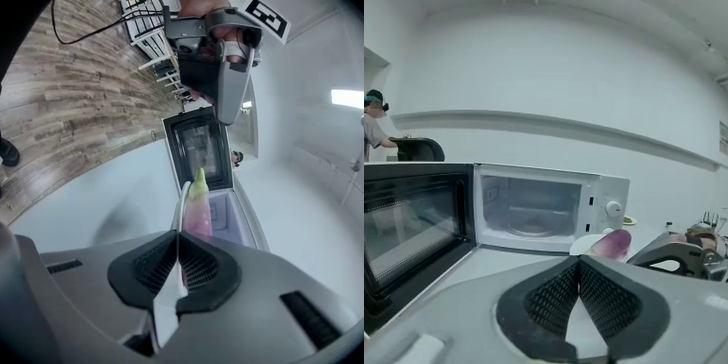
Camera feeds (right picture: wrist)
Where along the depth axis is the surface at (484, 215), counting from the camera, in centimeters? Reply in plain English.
The surface at (484, 215) has a depth from the camera of 45.4 centimeters.
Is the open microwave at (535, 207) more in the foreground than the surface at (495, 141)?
yes
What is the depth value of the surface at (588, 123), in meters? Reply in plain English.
Along the camera's viewing axis, the surface at (588, 123) is 1.324 meters out.
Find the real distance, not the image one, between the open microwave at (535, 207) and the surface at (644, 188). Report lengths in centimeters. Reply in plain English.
The Euclidean distance from the open microwave at (535, 207) to the surface at (644, 188) measures 150.3 centimeters.
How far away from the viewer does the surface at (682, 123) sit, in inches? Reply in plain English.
The estimated depth of the surface at (682, 123) from the camera is 49.4 inches.
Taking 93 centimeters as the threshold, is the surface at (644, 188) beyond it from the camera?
yes
